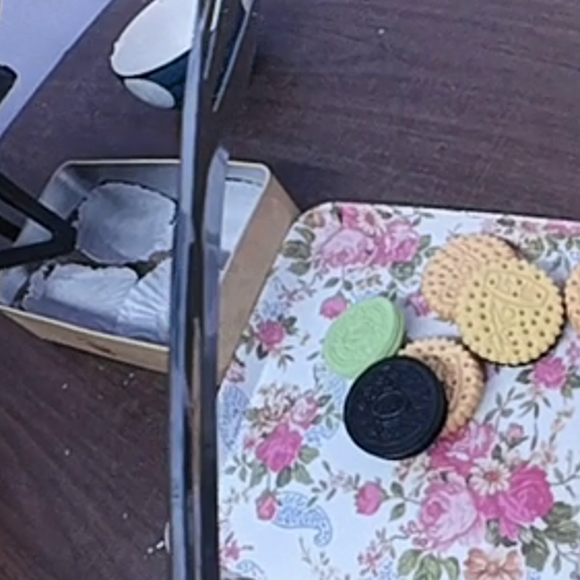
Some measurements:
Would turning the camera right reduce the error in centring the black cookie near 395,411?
Yes.
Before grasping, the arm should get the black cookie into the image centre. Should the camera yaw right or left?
Right.
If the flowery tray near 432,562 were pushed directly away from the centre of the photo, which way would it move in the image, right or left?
Right.
